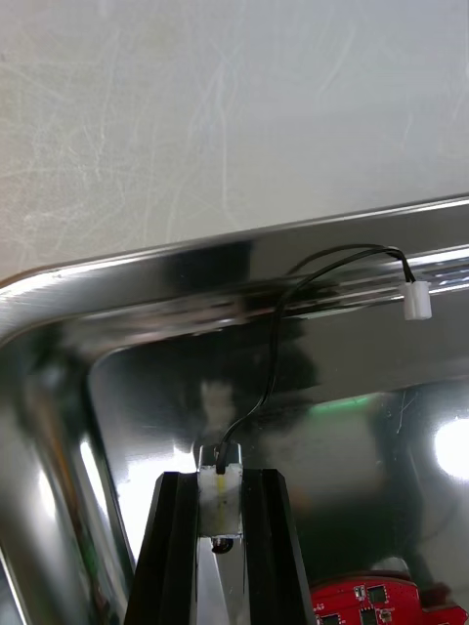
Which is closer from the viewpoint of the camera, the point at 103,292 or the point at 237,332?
the point at 103,292

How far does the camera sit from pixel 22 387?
0.103m

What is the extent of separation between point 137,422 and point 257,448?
0.131 feet

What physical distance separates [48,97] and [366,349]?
0.119 m

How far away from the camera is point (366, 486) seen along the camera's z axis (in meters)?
0.131

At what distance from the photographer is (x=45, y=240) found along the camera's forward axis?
11.2cm

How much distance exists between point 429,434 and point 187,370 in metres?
0.084

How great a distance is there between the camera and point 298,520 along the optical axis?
132mm

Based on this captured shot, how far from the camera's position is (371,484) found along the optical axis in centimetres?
13.1

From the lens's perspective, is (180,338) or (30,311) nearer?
(30,311)

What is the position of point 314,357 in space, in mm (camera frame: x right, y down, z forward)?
(28, 17, 121)

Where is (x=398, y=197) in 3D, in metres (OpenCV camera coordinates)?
(0.052, -0.032, 0.114)

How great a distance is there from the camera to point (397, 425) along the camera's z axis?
0.127 meters

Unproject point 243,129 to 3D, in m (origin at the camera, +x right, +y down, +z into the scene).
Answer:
(0.005, -0.049, 0.109)

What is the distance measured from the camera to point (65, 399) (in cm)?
11.7

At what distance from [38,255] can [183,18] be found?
0.077 meters

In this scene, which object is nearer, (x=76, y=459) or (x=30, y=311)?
(x=30, y=311)

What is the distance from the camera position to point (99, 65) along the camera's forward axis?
10.4 centimetres

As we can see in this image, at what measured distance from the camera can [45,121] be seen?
0.106 metres

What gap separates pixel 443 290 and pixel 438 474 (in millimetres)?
65

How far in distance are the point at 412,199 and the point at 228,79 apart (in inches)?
2.53
